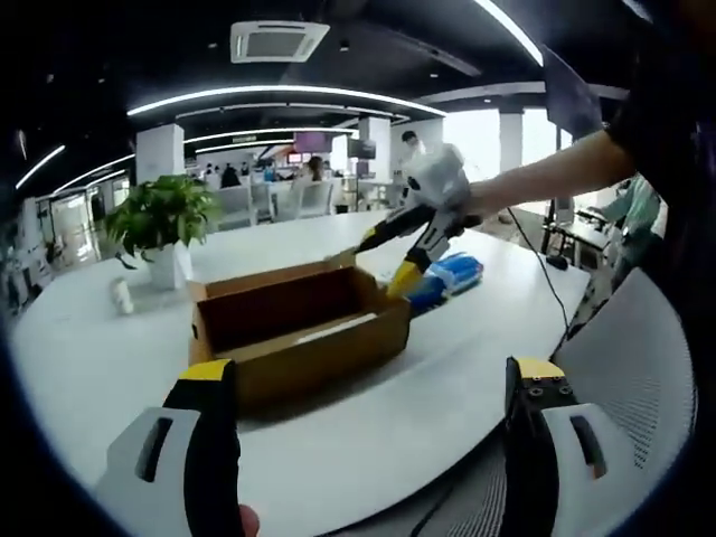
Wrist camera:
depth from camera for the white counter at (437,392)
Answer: approximately 26.6 cm
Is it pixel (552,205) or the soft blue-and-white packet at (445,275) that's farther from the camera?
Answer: pixel (552,205)
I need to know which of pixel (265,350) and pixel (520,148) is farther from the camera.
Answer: pixel (520,148)
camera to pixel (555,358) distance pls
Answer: approximately 27.7 cm
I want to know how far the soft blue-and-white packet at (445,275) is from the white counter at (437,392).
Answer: approximately 27.0 cm
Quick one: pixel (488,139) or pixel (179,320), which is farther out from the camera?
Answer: pixel (488,139)
